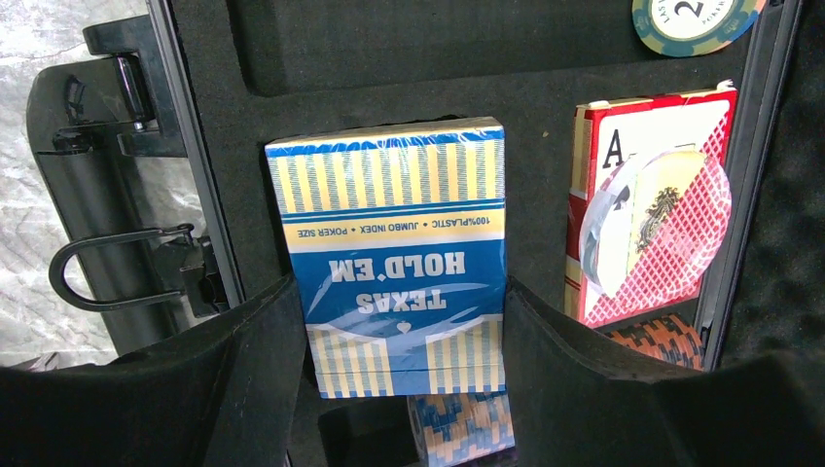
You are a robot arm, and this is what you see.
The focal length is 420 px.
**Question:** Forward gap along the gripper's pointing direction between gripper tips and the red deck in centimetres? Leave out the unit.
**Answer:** 2.4

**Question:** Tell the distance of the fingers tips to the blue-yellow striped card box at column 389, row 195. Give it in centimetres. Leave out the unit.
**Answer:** 4.3

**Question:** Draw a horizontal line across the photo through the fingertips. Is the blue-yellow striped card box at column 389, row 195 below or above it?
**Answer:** above

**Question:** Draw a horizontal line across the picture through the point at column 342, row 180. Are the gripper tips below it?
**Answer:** yes

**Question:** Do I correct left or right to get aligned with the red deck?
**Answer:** right

